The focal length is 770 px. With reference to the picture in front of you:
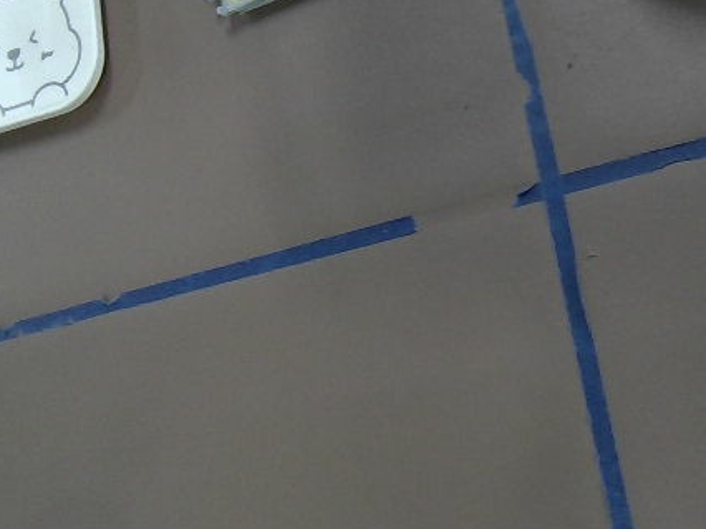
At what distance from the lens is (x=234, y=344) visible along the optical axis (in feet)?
1.42

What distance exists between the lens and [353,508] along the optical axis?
0.40 m

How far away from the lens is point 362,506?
1.292ft

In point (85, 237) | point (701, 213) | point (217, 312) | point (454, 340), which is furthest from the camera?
point (85, 237)

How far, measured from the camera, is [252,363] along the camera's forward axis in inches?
16.77

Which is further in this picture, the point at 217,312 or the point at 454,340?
the point at 217,312

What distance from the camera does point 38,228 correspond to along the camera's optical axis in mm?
492

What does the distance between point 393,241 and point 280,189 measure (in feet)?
0.24

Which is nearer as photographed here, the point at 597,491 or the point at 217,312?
the point at 597,491

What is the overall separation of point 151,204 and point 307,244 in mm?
104

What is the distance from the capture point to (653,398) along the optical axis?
1.130ft

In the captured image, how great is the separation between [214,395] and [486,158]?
198 millimetres

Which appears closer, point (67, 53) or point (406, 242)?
point (406, 242)

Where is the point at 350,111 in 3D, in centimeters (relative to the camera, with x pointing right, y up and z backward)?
(-0.1, 8.2, -41.8)

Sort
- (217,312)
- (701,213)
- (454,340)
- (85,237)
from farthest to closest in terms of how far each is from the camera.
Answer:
(85,237)
(217,312)
(454,340)
(701,213)

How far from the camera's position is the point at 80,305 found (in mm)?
474

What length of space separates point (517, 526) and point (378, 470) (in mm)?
76

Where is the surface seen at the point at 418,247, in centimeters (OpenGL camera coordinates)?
(3.4, 0.9, -39.6)

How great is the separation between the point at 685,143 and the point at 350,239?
0.571 ft

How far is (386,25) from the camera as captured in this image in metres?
0.41

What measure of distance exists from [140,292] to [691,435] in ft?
1.02

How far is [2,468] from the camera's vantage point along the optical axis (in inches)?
19.07

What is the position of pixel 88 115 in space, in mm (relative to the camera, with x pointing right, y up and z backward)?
(-161, 91, -486)
